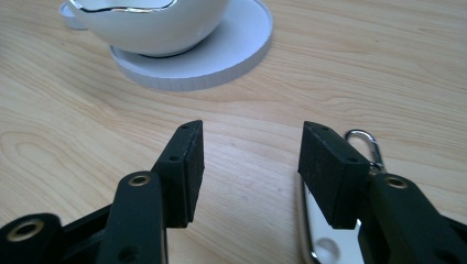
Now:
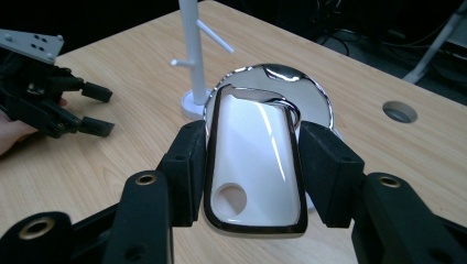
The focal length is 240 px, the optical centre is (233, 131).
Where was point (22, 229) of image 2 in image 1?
on the gripper
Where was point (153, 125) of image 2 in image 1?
[27, 46]
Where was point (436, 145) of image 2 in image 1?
out of view
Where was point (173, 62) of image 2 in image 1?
out of view
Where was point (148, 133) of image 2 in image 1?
[19, 55]
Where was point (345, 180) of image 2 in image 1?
on the gripper
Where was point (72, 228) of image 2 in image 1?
on the gripper
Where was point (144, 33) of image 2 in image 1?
out of view
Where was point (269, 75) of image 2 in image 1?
out of view
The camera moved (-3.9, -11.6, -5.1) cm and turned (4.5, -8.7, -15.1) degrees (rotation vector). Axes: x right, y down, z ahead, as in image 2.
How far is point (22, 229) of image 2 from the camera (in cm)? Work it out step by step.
Match in image 1: it moves with the camera, so can't triangulate
Depth ≈ 5.4 cm
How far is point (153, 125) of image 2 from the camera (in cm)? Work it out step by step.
Match in image 1: (27, 46)
Lens distortion: small
Corrected for the turn = (27, 46) rotated by (-4.5, 8.7, 15.1) degrees = (110, 34)
Disparity in y = 34 - 125 = -91 px
Pixels from centre = 34 - 131 = -97 px
Depth = (focal length · move down - pixels from centre · move ahead) / disparity = (240 · (-11.6) - (-97) · (-5.1)) / (-91) = (-2784 - 494.7) / (-91) = -3278.7 / (-91) = 36.0 cm
